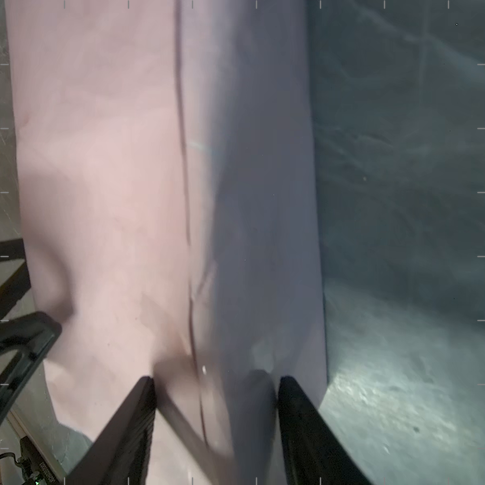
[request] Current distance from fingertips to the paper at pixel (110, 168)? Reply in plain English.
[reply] Roughly 7.7 cm.
